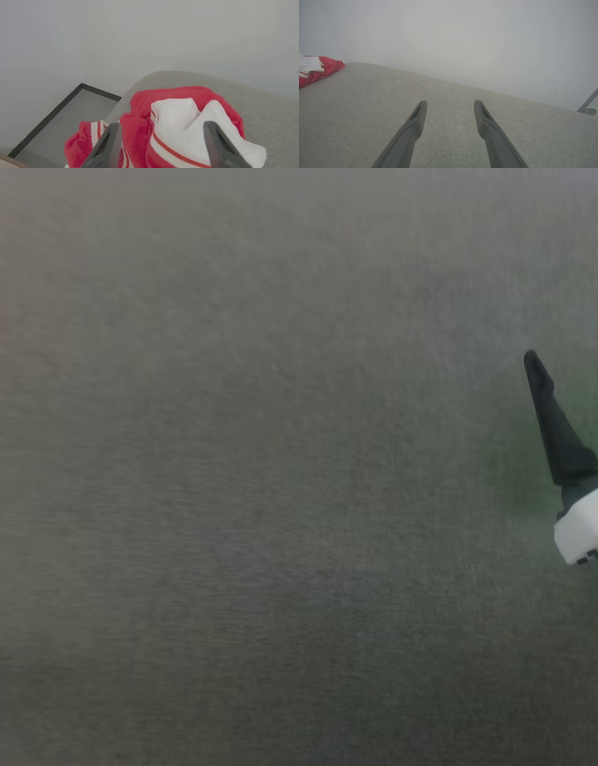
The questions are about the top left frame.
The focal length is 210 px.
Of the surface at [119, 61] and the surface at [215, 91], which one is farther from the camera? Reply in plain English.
As for the surface at [215, 91] and the surface at [119, 61], the farther away is the surface at [119, 61].
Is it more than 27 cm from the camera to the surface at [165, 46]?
Yep.
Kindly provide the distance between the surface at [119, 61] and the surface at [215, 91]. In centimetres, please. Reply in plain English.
The distance of the surface at [119, 61] from the surface at [215, 91] is about 33.4 cm.
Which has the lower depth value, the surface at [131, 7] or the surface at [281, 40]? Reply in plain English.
Of the surface at [131, 7] and the surface at [281, 40], the one in front from the camera's view is the surface at [281, 40].
